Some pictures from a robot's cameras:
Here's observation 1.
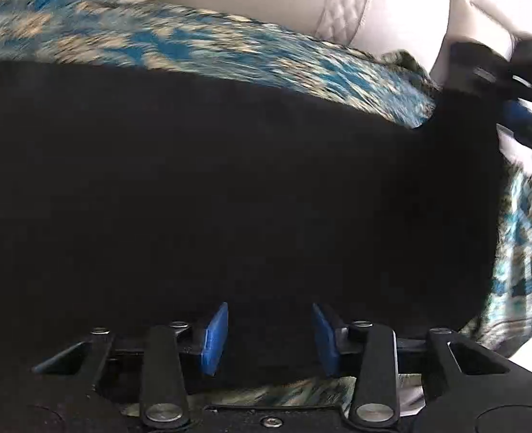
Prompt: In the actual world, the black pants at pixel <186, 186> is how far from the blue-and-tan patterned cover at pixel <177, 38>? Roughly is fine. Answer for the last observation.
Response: ~23 centimeters

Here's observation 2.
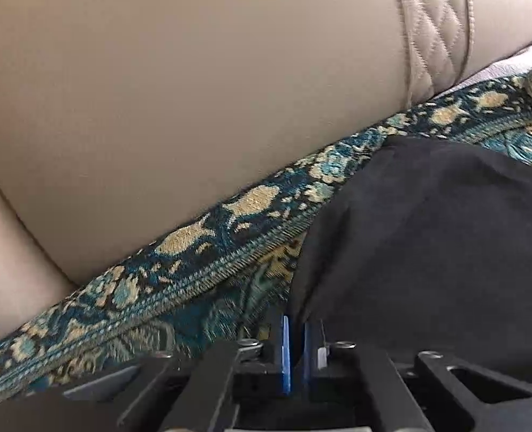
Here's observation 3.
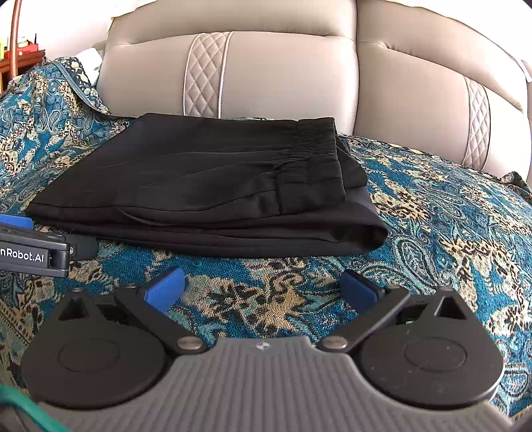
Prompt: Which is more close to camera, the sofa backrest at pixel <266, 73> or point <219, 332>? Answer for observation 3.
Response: Point <219, 332>

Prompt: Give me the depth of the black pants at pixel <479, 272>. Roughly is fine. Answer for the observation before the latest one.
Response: ~17 centimeters

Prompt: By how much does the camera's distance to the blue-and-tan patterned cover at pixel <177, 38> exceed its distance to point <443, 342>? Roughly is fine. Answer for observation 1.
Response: ~27 centimeters

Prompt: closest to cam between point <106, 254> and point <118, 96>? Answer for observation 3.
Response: Point <106, 254>

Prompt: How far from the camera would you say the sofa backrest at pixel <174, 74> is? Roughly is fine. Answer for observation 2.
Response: ~24 centimeters

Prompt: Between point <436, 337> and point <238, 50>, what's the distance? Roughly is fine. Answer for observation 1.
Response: ~37 centimeters

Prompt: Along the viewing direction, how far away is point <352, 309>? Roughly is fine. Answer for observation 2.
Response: ~16 centimeters

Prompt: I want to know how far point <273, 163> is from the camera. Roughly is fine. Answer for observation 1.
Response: ~26 centimeters

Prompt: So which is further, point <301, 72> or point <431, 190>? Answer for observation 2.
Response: Point <301, 72>

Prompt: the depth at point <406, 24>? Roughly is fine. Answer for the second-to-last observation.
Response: ~28 centimeters

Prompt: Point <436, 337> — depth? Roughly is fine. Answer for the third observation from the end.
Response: ~9 centimeters

